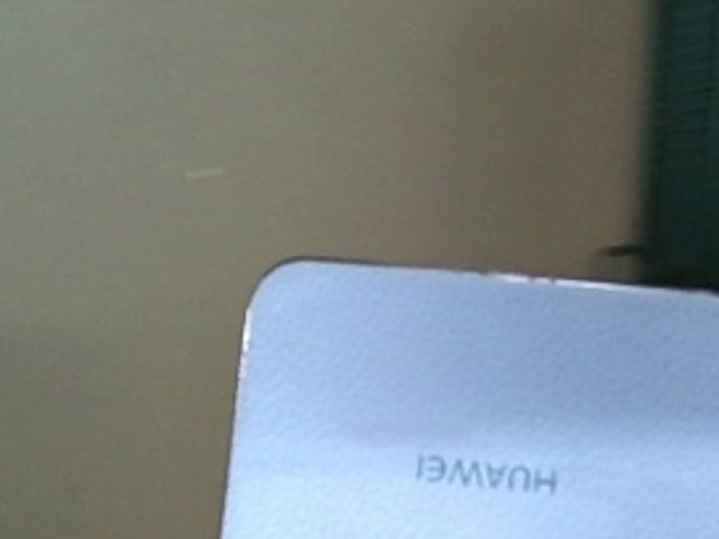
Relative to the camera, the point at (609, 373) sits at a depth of 5.5in.
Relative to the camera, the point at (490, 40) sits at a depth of 15.8in.
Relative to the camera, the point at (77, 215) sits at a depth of 16.3in.
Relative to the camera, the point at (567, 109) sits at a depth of 15.8in.
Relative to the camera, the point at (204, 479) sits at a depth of 16.6in.
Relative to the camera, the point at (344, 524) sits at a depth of 5.7in.
